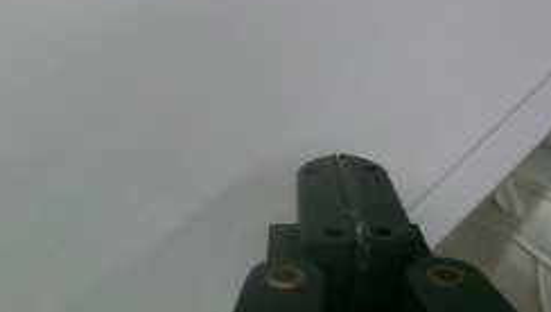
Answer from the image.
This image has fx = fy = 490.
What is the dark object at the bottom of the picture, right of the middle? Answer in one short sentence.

It is a black gripper with its two fingers closed together.

Estimate depth: point (457, 10).

Looks like 13.7 cm.

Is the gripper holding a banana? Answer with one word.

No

How far is the point at (208, 41) from where the picture was taken?

It's about 13.8 cm away.

Estimate how far the point at (208, 41) lies from point (14, 240) in the physical scene.

7.0 cm

Give me the direct distance from point (235, 55) to point (504, 14).

Close to 7.6 cm.

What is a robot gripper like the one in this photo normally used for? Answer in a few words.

Grasping and holding objects.

